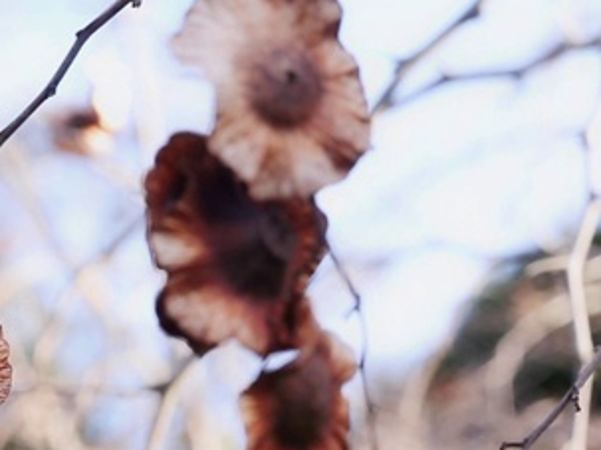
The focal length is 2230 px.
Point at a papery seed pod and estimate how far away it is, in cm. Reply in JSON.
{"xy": [229, 252], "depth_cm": 28.9}
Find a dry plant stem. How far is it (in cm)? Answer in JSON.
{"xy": [369, 407], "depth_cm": 32.9}
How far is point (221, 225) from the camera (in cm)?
28.9
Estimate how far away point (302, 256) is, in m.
0.285
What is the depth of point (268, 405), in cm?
31.6
